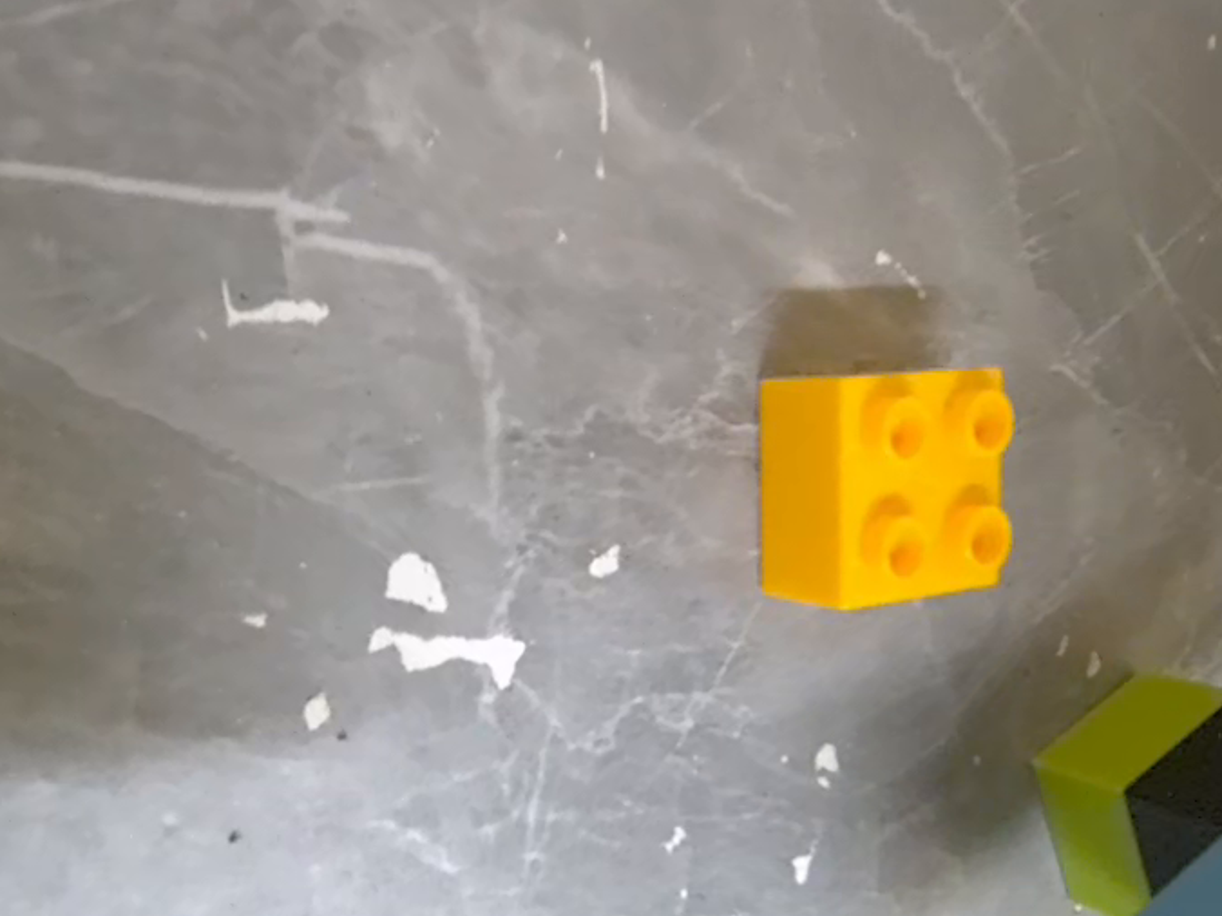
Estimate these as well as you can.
the yellow lego brick near (882, 522) grasp width	0.035 meters.
the yellow lego brick near (882, 522) z-depth	0.173 meters.
